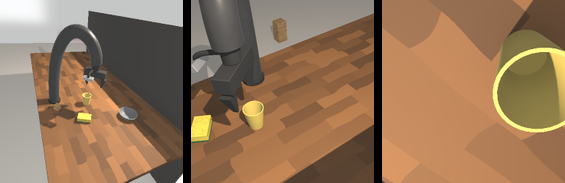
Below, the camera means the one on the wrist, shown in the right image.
<question>How far away does the surface at (434, 6) sit from the point where this was shot in inches?</question>
<answer>9.9 inches</answer>
<question>distance from camera to the surface at (387, 140) in inches?</question>
<answer>12.6 inches</answer>
<question>Need depth of the cup at (537, 83) from the camera. Answer in inches.</question>
<answer>10.3 inches</answer>
<question>What distance separates the surface at (389, 67) from the camera in inches?</question>
<answer>11.1 inches</answer>
<question>Quick one: depth of the surface at (482, 28) in inches?</question>
<answer>10.3 inches</answer>
<question>If I'm looking through this camera, how far away is the surface at (445, 65) in inches?</question>
<answer>11.0 inches</answer>
<question>Give me the range from the camera to the surface at (458, 17). Answer in inches.</question>
<answer>10.1 inches</answer>
